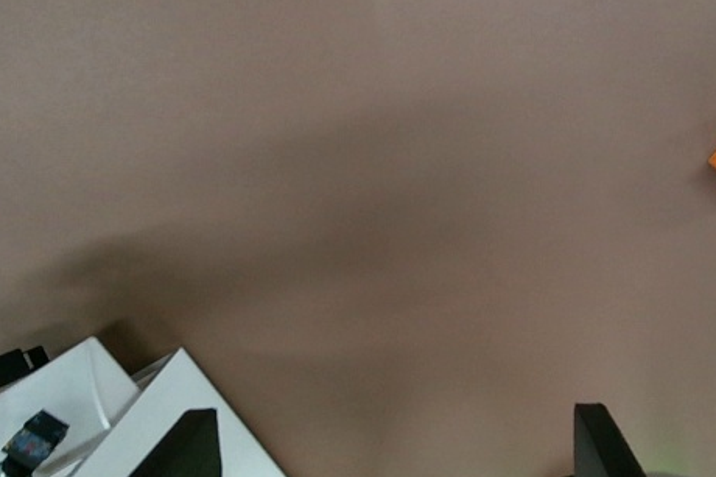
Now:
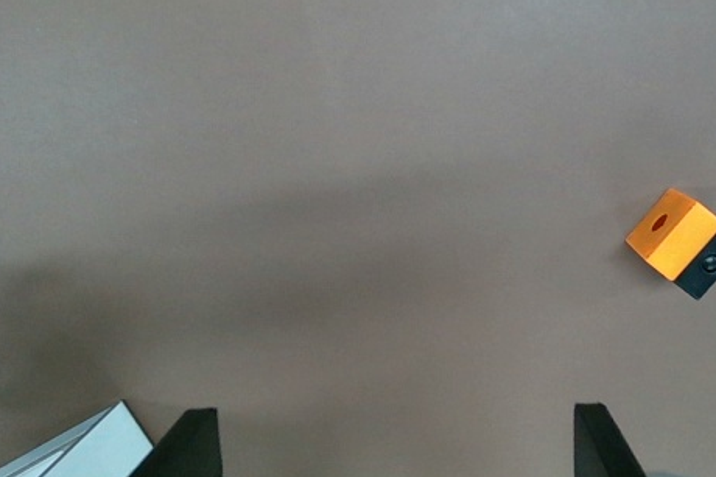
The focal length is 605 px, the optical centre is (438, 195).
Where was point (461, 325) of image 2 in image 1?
[531, 257]
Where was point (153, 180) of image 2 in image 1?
[196, 117]
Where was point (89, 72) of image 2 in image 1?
[119, 1]
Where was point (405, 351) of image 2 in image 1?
[472, 287]
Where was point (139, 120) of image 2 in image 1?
[177, 53]
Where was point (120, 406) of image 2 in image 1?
[181, 352]
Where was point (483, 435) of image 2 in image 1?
[554, 369]
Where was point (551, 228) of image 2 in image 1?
[628, 150]
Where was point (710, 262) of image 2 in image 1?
out of view
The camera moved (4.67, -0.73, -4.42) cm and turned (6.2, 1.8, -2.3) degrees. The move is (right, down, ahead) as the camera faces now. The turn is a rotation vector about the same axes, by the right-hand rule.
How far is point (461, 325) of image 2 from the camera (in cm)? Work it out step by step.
Same point in image 1: (531, 257)
Lens distortion: small
Corrected for the turn = (531, 257) rotated by (-6.2, -1.8, 2.3) degrees = (509, 327)
Parallax in x = 509 - 461 = 48 px
Pixels from centre = 509 - 438 = 71 px
Depth = (focal length * move right - pixels from centre * move ahead) / parallax = (605 * 4.67 - 71 * (-4.42)) / 48 = (2825.35 - (-313.82)) / 48 = 3139.17 / 48 = 65.4 cm
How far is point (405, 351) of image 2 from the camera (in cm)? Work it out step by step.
Same point in image 1: (472, 287)
Lens distortion: small
Corrected for the turn = (472, 287) rotated by (-6.2, -1.8, 2.3) degrees = (448, 356)
Parallax in x = 448 - 405 = 43 px
Pixels from centre = 448 - 438 = 10 px
Depth = (focal length * move right - pixels from centre * move ahead) / parallax = (605 * 4.67 - 10 * (-4.42)) / 43 = (2825.35 - (-44.2)) / 43 = 2869.55 / 43 = 66.7 cm
